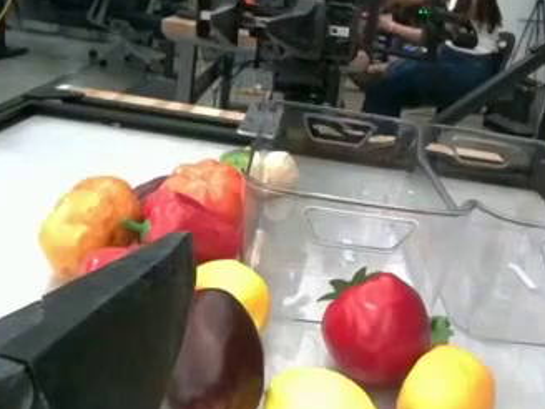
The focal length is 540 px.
required lateral move for the yellow lemon located at [446, 406] - Right.
required lateral move for the red pepper located at [176, 215] - Left.
the red pepper located at [176, 215] ahead of fingertips along the approach axis - 24.8 cm.
camera depth of the yellow lemon located at [446, 406] - 27.5 cm.
Hand cam up/down from the tool axis for the yellow lemon located at [446, 406] - Down.
